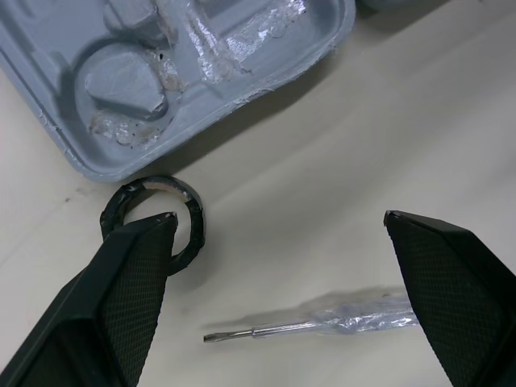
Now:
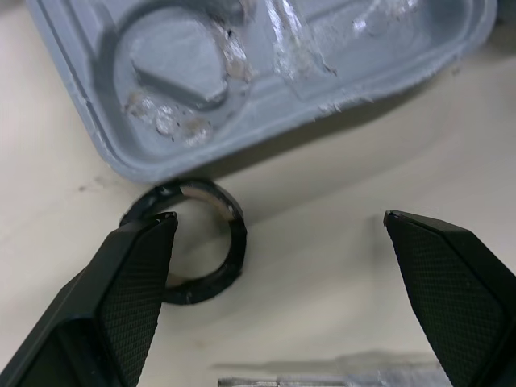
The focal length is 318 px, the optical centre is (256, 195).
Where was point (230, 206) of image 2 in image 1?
[184, 192]
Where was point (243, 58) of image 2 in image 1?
[175, 74]
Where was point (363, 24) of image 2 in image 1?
[266, 31]
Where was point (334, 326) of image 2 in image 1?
[292, 277]
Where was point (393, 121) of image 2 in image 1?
[306, 102]
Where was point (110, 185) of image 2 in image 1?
[89, 193]
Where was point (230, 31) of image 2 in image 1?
[161, 55]
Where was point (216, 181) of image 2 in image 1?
[173, 174]
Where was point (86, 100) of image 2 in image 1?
[56, 127]
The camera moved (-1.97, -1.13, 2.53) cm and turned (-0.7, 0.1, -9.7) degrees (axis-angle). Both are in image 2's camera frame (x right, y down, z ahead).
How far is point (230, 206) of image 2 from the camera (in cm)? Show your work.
Same point in image 1: (184, 192)
Lens distortion: small
Corrected for the turn = (184, 192) rotated by (0.7, -0.1, 9.7) degrees = (185, 176)
Disparity in x = 185 - 230 = -45 px
Pixels from centre = 185 - 256 = -71 px
Depth = (focal length × move right - pixels from centre × move ahead) / disparity = (318 × (-1.97) - (-71) × 2.53) / (-45) = (-626.46 - (-179.63)) / (-45) = -446.83 / (-45) = 9.9 cm
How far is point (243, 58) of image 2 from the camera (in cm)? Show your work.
Same point in image 1: (175, 74)
Lens distortion: small
Corrected for the turn = (175, 74) rotated by (0.7, -0.1, 9.7) degrees = (196, 57)
Disparity in x = 196 - 243 = -47 px
Pixels from centre = 196 - 256 = -60 px
Depth = (focal length × move right - pixels from centre × move ahead) / disparity = (318 × (-1.97) - (-60) × 2.53) / (-47) = (-626.46 - (-151.8)) / (-47) = -474.66 / (-47) = 10.1 cm
